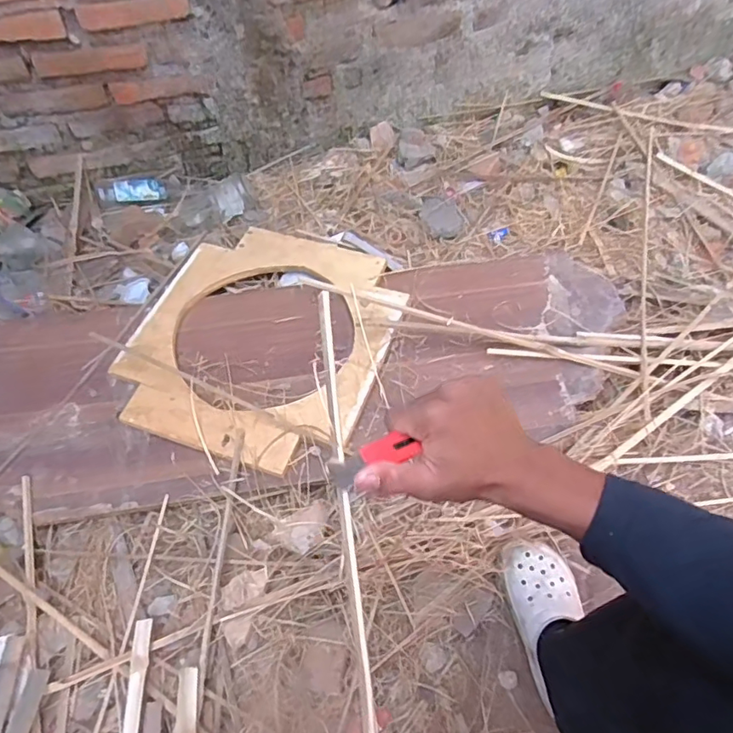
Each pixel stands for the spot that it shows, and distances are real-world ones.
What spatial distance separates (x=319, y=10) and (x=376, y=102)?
0.745 ft

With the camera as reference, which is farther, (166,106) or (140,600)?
(166,106)

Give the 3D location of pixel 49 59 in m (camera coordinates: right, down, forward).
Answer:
(-0.610, -0.583, 1.126)

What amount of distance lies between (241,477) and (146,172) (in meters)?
0.816

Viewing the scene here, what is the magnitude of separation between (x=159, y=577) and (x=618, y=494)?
695 millimetres

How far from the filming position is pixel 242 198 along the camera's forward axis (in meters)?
1.257

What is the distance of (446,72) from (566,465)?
4.144 feet

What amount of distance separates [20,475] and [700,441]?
1.145 metres

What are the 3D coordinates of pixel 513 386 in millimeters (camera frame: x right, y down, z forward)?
(259, 40, 961)

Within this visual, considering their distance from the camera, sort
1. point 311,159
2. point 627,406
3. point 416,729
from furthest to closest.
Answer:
point 311,159
point 627,406
point 416,729

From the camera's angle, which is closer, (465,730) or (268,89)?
(465,730)

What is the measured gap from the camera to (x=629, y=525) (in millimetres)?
356

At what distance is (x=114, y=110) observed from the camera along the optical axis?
121.3 centimetres

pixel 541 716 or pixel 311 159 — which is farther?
pixel 311 159

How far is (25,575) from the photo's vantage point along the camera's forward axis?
805mm

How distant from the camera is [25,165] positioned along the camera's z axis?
1.249 metres

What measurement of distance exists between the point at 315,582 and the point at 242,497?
0.176 m

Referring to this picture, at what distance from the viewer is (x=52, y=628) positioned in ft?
2.476

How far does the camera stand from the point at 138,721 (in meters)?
0.670

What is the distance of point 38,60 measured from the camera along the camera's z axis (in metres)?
1.121

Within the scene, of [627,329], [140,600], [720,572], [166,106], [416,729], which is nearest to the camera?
[720,572]

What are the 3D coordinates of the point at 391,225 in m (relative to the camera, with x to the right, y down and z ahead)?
(0.053, -0.294, 1.211)

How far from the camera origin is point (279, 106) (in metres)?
1.283
